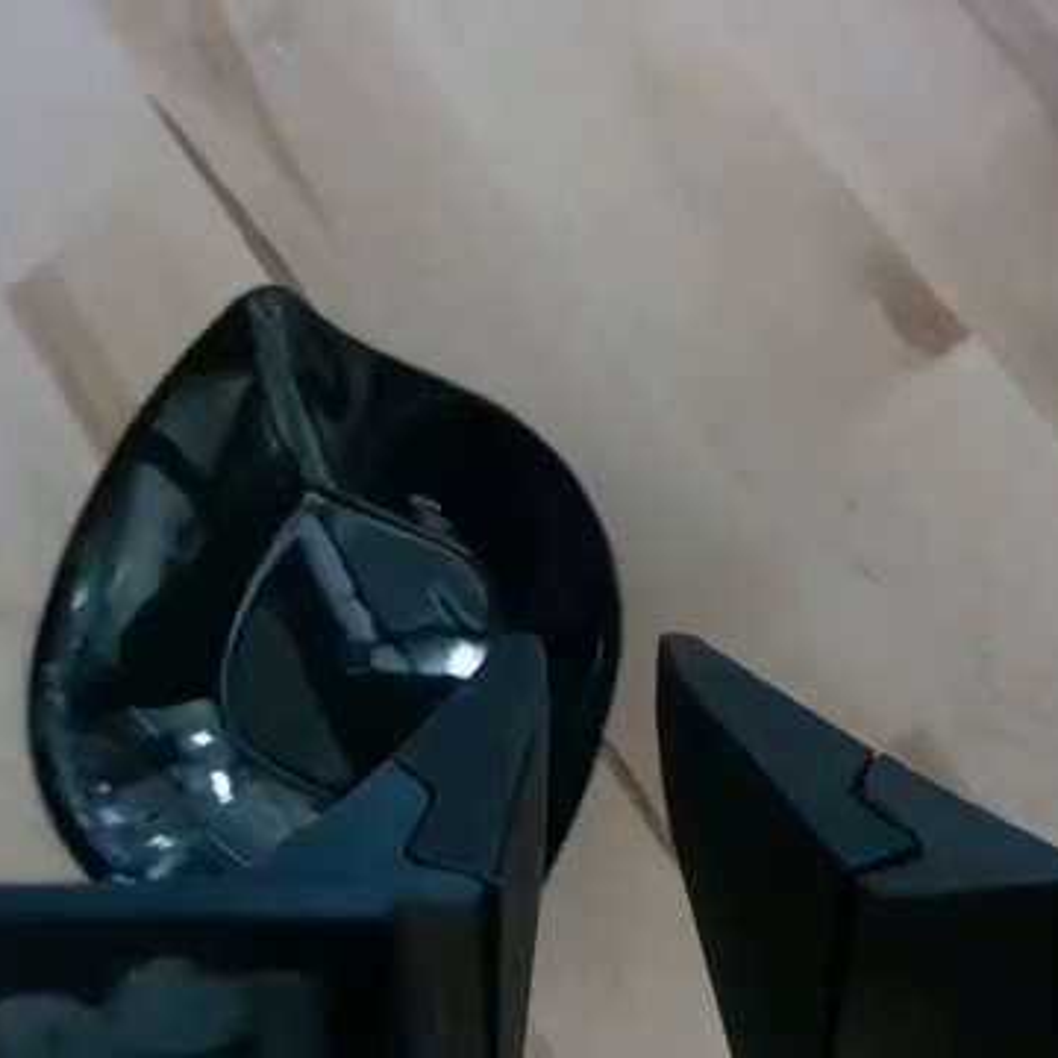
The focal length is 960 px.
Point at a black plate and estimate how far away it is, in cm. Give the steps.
Location: (342, 527)
Edges: (53, 591), (611, 564)
Size in the image = √((611 − 53)² + (591 − 564)²) = 559 px
Physical size ≈ 8.5 cm
Distance from the camera = focal length × physical size / size in the image = 960 × 8.5 / 559 = 14.6 cm
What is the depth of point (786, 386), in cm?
15.6
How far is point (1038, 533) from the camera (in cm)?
14.7
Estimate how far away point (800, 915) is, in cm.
6.6
